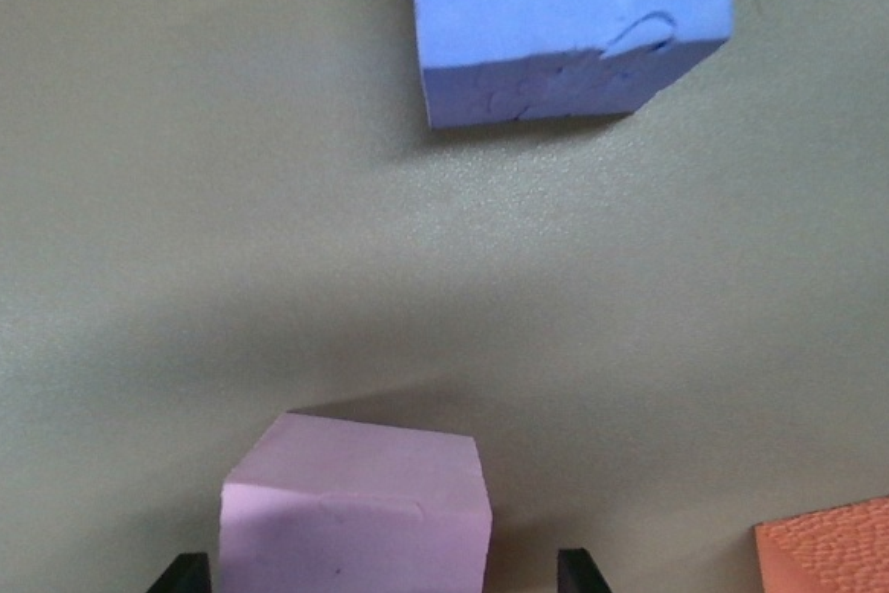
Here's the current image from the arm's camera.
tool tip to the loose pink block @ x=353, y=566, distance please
31 millimeters
